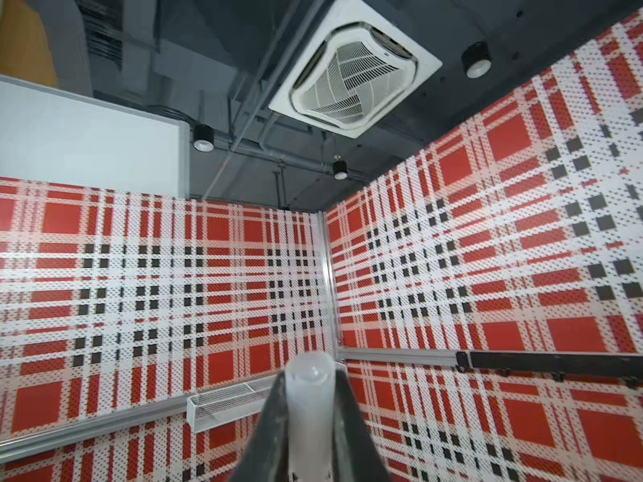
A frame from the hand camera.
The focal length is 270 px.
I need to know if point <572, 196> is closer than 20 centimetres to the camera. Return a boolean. false
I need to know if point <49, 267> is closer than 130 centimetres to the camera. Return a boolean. true
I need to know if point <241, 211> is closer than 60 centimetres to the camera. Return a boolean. false
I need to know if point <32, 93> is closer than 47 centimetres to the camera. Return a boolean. false
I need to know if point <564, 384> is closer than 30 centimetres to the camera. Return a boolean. false
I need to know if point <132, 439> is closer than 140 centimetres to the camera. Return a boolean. true
